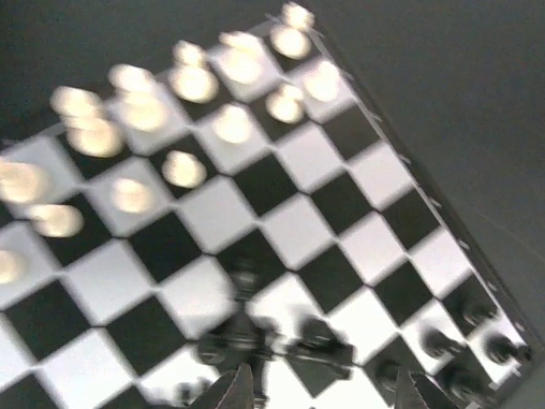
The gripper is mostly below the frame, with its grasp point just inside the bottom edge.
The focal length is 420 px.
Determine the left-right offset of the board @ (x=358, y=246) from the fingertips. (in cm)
About 2 cm to the right.

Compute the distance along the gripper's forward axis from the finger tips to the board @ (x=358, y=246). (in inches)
6 in ahead.

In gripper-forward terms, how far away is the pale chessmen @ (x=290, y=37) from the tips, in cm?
Still 20 cm.

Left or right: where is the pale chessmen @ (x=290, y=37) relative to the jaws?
Left for the pale chessmen @ (x=290, y=37).

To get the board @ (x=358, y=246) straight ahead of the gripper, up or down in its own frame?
The gripper should go down.

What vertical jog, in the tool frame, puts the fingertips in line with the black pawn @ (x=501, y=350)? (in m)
Move the gripper 0.09 m down.

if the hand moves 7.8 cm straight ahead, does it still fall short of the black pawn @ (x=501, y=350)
Yes

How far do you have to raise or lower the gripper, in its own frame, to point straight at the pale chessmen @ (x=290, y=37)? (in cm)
You'd move 8 cm up.

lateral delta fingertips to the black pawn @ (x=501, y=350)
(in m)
From here, 0.10 m to the right.

